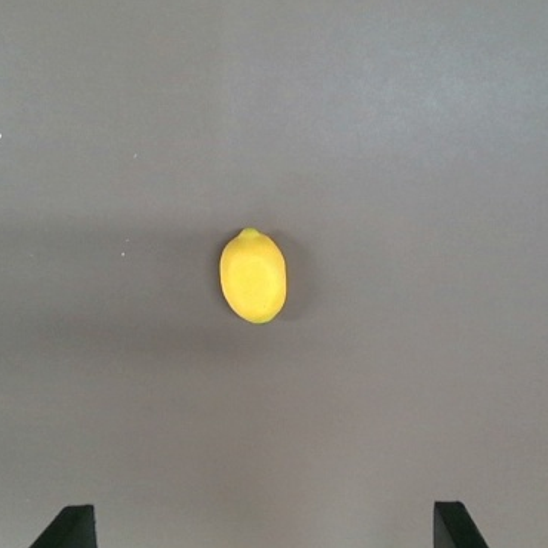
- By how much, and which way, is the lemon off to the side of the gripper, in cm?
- left by 3.3 centimetres
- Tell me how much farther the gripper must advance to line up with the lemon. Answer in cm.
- 37.0 centimetres
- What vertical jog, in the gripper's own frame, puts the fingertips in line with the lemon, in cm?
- up by 5.9 centimetres
